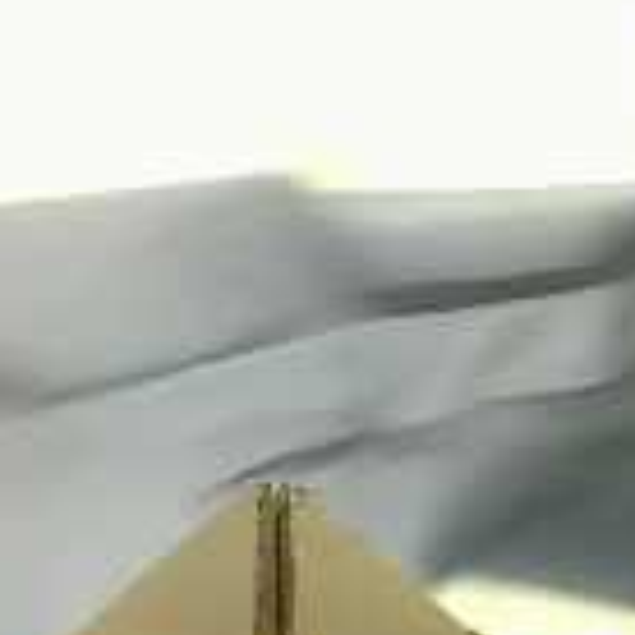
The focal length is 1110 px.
From pixel [186, 98], how far is pixel [264, 158] in cm? Number only.
3.2
Report the depth value at pixel [614, 39]. Use cm. Number only.
43.3
Depth ordering question: pixel [536, 140] in front of pixel [43, 609] relative to the camera? True or false?
false
Camera distance of pixel [526, 135] in cm? Number only.
41.2
Estimate the distance from the camera to pixel [448, 131]. Use cm. Number only.
38.8
Let me know the depth of pixel [264, 158]. Use cm. Number only.
34.6
